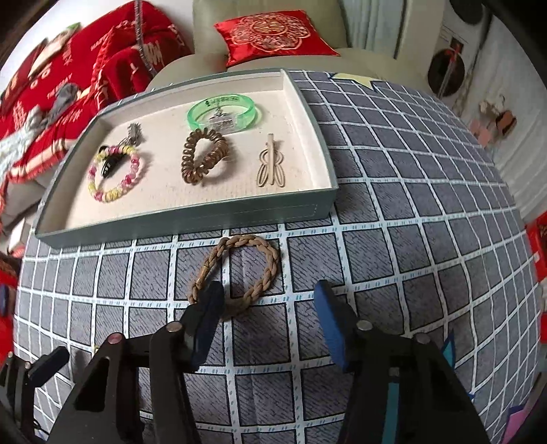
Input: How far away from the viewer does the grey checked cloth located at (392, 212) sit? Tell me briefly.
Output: Around 150 mm.
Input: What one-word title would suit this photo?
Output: Accessories
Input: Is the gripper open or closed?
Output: Open
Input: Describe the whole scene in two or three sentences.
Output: A shallow grey-green tray holding a pink-and-yellow bracelet, a brown coil, a green round item and a beige clip sits on a dark grey checked cloth. In front of it, a brown twisted loop lies on the cloth near two dark gripper fingers. Red patterned fabric and a red cushion on a pale seat are visible in the background.
